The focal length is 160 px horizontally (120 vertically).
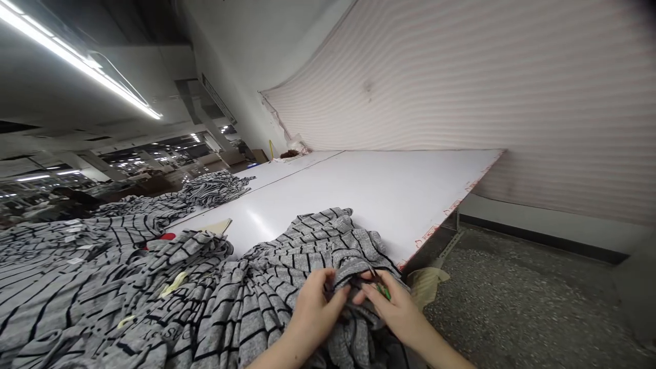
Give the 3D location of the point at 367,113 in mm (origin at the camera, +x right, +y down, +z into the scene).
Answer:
(308, -727, 1229)

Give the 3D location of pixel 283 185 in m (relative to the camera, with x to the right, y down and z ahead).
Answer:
(-0.392, 0.008, 1.444)

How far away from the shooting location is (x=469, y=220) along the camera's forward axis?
1397 mm

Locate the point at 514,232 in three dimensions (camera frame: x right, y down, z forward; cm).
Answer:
(143.3, 48.6, 122.0)

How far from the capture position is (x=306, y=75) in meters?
1.40

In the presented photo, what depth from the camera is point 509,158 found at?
3.009 feet

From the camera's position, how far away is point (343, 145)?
5.467 feet

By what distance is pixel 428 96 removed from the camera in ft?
2.85

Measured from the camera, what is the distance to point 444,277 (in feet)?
3.19

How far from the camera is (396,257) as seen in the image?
1.414ft

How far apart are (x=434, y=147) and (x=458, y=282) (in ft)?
3.79

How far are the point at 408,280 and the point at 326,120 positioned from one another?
181.6cm

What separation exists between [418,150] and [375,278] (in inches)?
47.34

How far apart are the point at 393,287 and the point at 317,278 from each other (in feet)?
0.42

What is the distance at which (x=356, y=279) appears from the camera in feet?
1.09

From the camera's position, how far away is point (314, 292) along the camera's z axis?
256 millimetres

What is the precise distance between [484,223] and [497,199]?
459 mm
